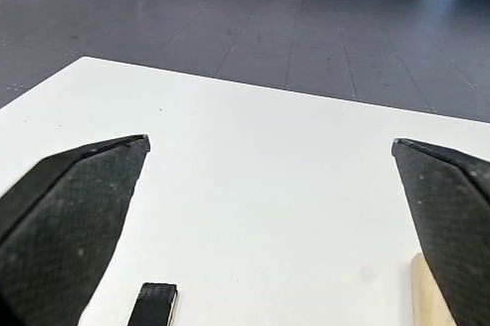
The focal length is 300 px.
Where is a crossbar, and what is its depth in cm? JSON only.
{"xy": [150, 313], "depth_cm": 20.4}
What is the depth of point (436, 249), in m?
0.073
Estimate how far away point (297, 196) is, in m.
0.313
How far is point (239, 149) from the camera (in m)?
0.360
